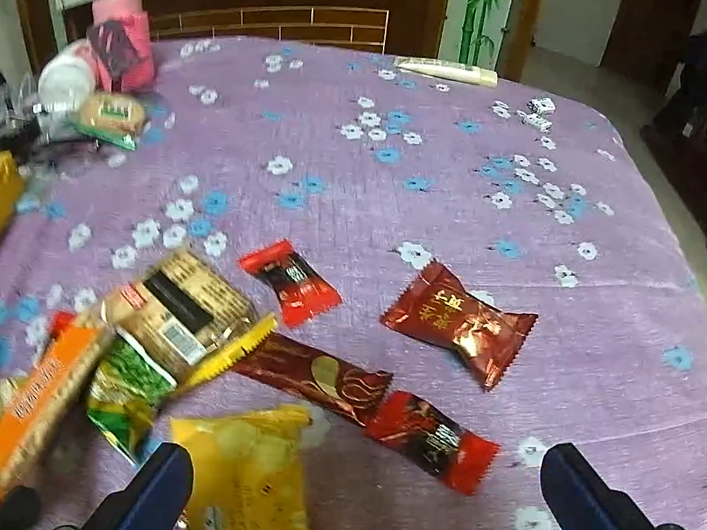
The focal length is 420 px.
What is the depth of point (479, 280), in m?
0.28
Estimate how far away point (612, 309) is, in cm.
27.2
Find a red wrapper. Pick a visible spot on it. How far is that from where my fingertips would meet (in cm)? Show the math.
Where the fingertips would meet: at (370, 439), depth ≈ 12.9 cm
Red wrapper: at (434, 309), depth ≈ 23.3 cm
Ahead = object depth − fingertip depth = 23.3 − 12.9 = 10.4 cm
Right of the fingertips ≈ 3.7 cm
Down from the fingertips ≈ -4.5 cm
Distance = √(ahead² + right² + down²) = √(10.4² + 3.7² + (-4.5)²) = 11.9 cm
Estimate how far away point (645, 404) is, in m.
0.23
